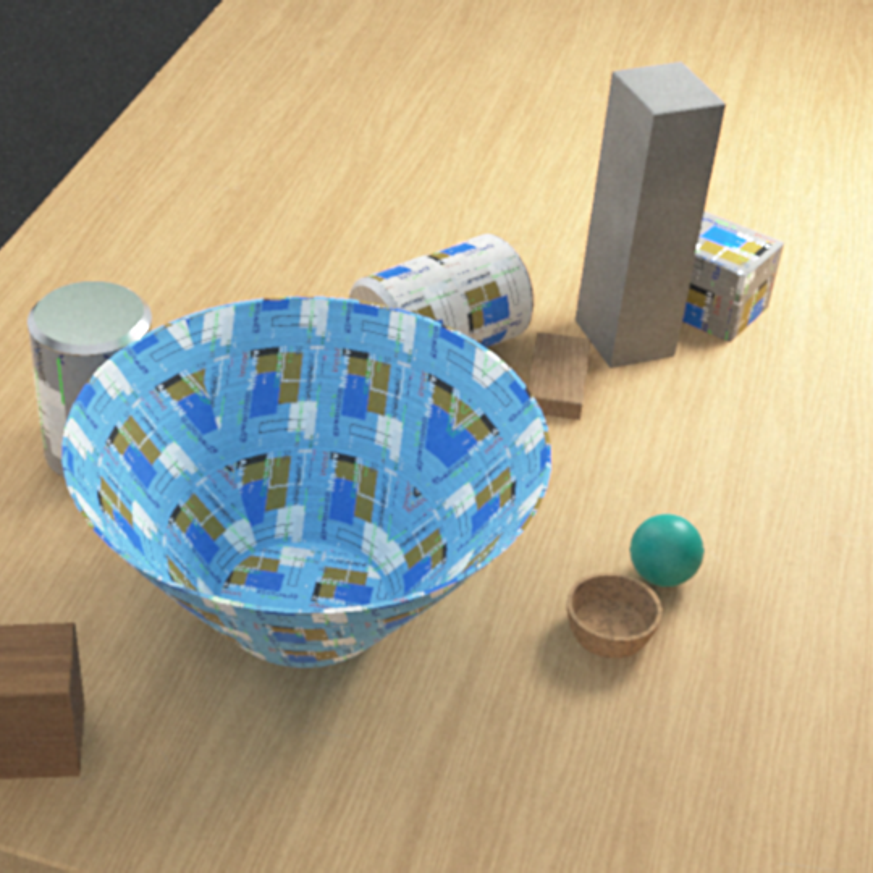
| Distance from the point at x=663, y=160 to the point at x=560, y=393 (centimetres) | 16 |
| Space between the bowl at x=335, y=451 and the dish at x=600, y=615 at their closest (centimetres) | 7 |
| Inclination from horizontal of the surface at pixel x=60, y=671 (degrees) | 1 |
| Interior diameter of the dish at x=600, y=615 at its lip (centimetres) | 5 |
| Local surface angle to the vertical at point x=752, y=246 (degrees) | 90 |
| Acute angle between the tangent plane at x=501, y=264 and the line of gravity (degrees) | 63 |
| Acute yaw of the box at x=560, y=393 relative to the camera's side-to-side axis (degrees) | 82 |
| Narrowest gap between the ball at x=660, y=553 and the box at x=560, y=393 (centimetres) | 13 |
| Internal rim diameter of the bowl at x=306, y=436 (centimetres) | 25 |
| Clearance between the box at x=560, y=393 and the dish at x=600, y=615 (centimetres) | 16 |
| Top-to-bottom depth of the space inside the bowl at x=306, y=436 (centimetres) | 12 |
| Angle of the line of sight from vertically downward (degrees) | 50 |
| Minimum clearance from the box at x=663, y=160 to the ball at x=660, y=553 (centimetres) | 18 |
